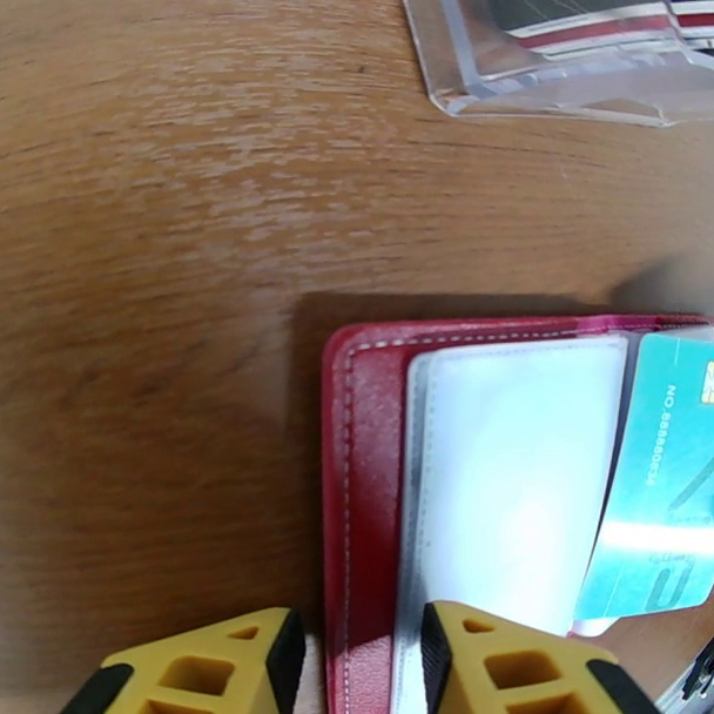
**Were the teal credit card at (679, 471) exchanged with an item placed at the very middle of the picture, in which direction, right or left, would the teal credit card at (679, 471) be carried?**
Left.

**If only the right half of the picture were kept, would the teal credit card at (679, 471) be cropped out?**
No.

